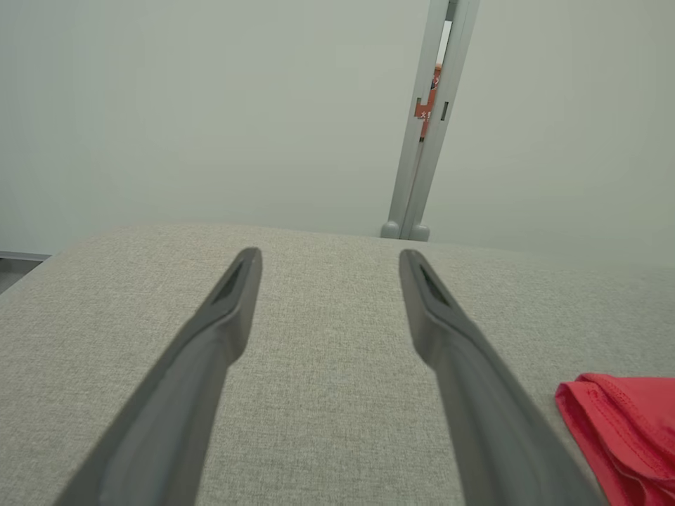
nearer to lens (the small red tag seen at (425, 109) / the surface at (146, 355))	the surface at (146, 355)
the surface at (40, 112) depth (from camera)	62.2 centimetres
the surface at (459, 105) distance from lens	65.6 centimetres
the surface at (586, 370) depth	26.8 centimetres
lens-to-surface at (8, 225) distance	74.2 centimetres
